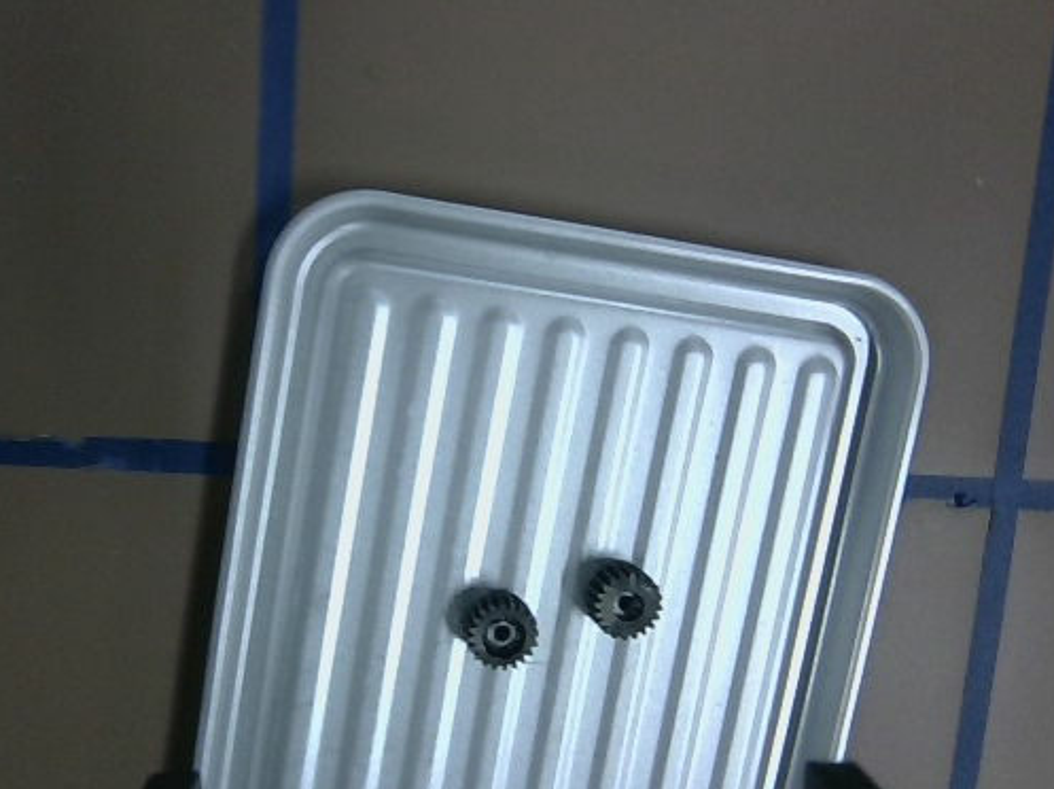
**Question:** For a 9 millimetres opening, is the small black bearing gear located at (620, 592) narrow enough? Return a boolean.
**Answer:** False

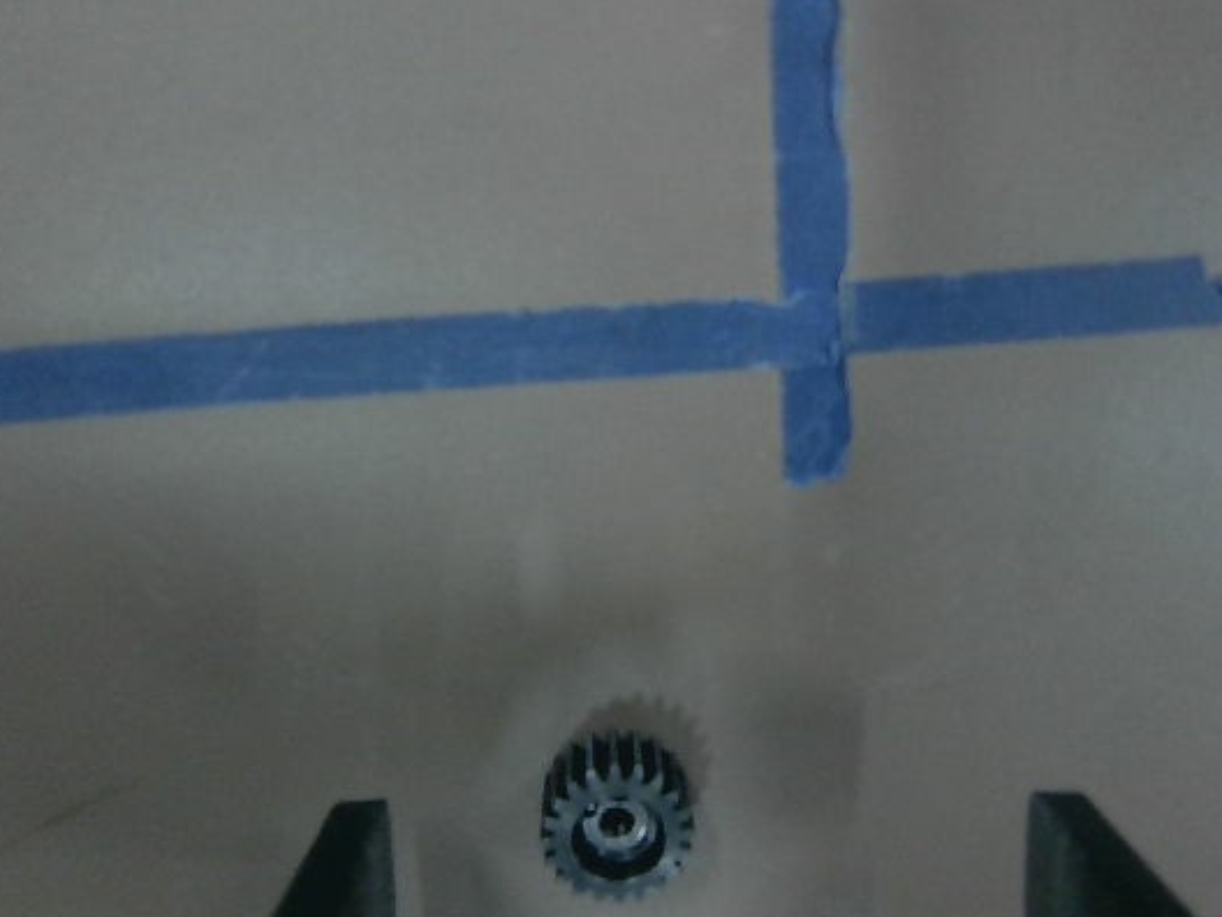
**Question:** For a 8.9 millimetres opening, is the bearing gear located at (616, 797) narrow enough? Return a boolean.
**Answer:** False

